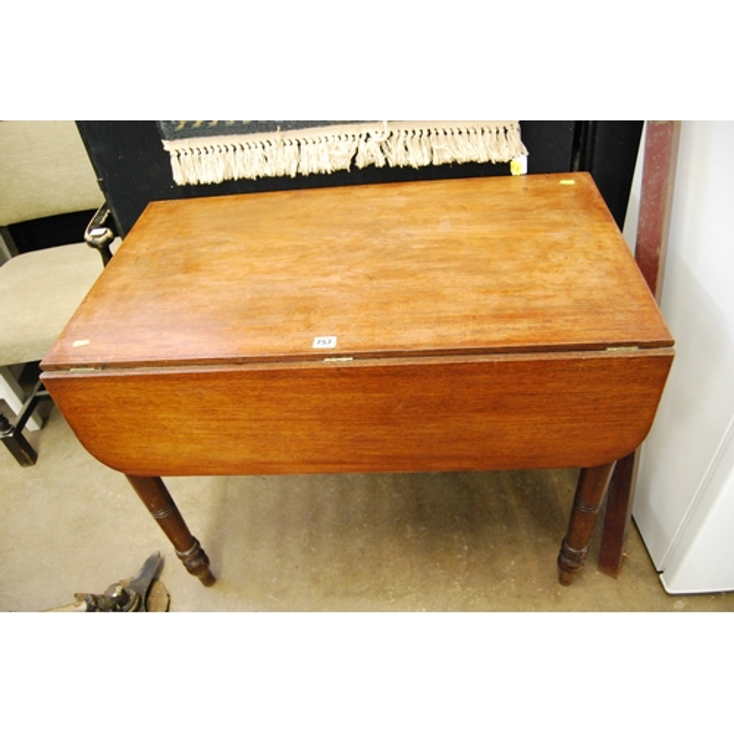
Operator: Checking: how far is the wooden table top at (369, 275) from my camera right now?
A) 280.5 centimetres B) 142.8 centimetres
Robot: B
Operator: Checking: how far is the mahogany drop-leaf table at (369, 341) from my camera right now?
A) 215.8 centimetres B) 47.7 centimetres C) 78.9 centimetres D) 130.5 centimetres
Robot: D
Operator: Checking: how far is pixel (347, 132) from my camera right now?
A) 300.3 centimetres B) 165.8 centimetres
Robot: B
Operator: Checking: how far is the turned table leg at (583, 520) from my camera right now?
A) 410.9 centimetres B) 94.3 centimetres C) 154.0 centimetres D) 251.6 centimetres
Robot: C
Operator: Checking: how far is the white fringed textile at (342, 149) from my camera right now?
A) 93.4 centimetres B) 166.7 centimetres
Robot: B
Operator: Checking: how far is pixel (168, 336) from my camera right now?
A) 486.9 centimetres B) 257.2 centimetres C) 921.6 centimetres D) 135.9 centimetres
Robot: D
